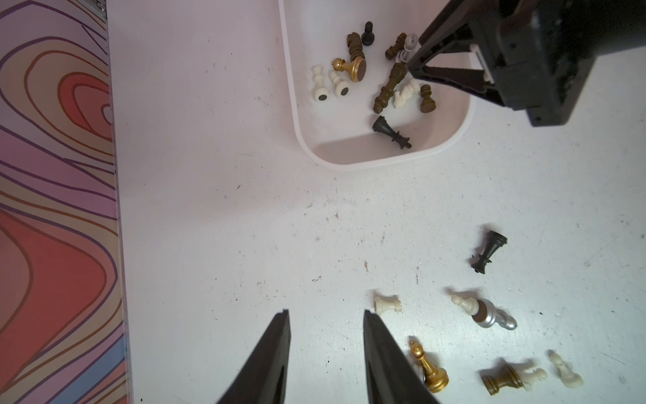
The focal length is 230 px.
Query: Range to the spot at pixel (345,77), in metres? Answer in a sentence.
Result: The spot at pixel (345,77) sits 0.281 m from the camera.
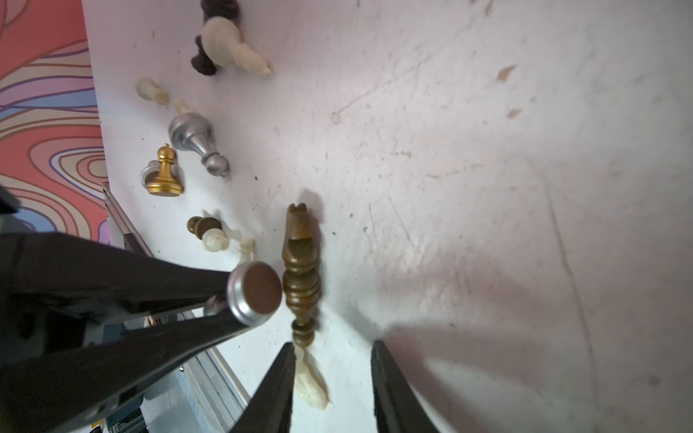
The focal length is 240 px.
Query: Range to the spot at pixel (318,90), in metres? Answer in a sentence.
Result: The spot at pixel (318,90) sits 0.102 m from the camera.
